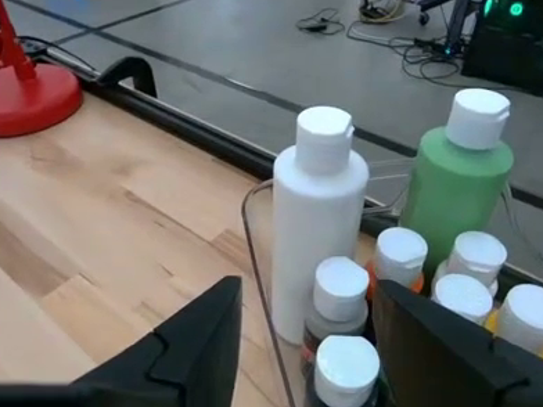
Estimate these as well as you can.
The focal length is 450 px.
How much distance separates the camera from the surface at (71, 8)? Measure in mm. I'd say 3468 mm.
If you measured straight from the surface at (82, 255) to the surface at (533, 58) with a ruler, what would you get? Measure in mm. It comes to 2718 mm.
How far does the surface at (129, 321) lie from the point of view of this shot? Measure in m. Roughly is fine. Its depth is about 0.33 m.
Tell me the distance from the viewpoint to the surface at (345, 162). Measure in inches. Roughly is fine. Somewhere near 9 in.
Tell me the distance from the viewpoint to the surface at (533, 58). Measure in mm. 2441 mm, roughly.
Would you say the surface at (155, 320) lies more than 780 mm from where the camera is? nope
